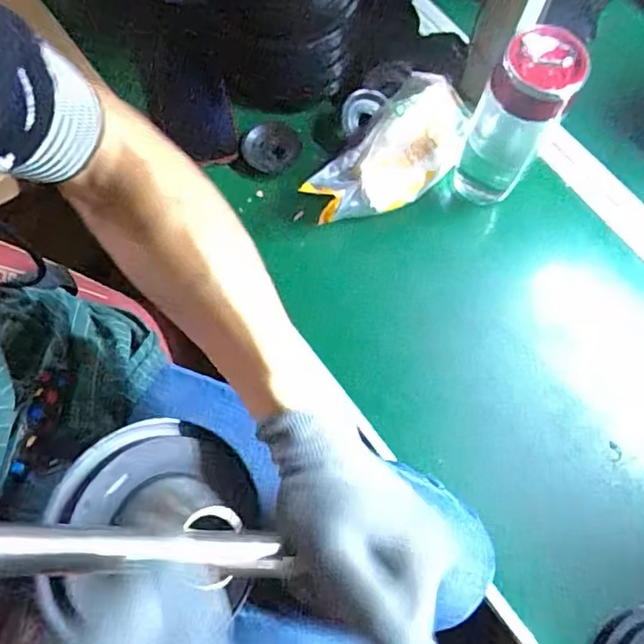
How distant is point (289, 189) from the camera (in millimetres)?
577

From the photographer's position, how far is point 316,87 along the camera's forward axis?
23.19 inches

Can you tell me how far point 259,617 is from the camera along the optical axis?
0.405 meters

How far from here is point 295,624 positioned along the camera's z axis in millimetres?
400

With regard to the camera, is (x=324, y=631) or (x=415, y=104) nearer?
(x=324, y=631)

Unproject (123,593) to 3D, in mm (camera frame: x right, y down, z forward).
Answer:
(-79, 107, 221)

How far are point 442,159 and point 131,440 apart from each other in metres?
0.428

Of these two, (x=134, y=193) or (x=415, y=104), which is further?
(x=415, y=104)

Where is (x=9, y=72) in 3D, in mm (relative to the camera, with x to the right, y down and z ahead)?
(-133, -107, 239)

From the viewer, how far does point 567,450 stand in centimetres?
51.8

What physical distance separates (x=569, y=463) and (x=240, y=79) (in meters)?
0.513

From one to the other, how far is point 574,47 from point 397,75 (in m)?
0.199

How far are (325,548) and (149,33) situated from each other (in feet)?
1.948

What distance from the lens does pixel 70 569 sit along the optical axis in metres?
0.219

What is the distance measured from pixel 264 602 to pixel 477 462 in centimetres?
24.3

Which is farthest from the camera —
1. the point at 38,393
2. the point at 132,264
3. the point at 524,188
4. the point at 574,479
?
the point at 524,188

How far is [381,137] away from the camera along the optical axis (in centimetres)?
53.3

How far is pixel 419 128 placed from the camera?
56.0 centimetres

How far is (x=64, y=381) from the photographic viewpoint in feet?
1.340

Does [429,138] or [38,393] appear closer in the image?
[38,393]

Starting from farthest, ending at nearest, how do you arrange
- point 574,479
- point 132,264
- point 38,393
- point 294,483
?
point 574,479
point 38,393
point 132,264
point 294,483

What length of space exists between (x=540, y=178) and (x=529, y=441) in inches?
10.63

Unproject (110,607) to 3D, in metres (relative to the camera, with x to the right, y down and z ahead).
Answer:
(-0.081, 0.109, 0.214)
